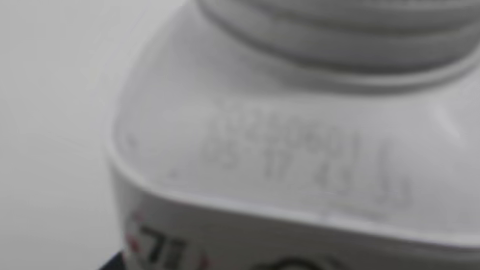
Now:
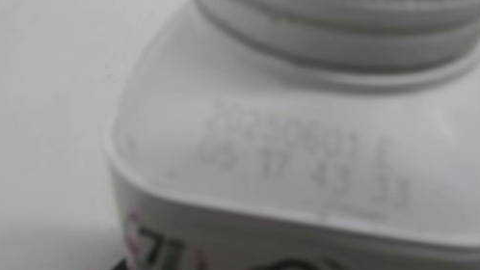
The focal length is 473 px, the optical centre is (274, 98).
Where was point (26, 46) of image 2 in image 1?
[99, 31]
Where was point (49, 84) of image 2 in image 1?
[121, 57]
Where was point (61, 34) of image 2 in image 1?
[123, 22]
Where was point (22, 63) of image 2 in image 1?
[99, 43]
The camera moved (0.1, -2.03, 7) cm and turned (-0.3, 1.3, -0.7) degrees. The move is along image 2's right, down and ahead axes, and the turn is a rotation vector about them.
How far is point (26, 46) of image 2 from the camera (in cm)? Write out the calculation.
Match in image 1: (99, 31)
Lens distortion: small
Corrected for the turn = (99, 31) rotated by (0.3, -1.3, 0.7) degrees = (87, 26)
Shift in x = 87 - 26 = 61 px
Pixels from centre = 87 - 274 = -187 px
Depth = (focal length * move right - pixels from centre * move ahead) / shift = (473 * 0.1 - (-187) * 7) / 61 = (47.3 - (-1309)) / 61 = 1356.3 / 61 = 22.2 cm
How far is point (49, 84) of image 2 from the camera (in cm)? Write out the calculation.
Match in image 1: (121, 57)
Lens distortion: small
Corrected for the turn = (121, 57) rotated by (0.3, -1.3, 0.7) degrees = (110, 52)
Shift in x = 110 - 49 = 61 px
Pixels from centre = 110 - 274 = -164 px
Depth = (focal length * move right - pixels from centre * move ahead) / shift = (473 * 0.1 - (-164) * 7) / 61 = (47.3 - (-1148)) / 61 = 1195.3 / 61 = 19.6 cm
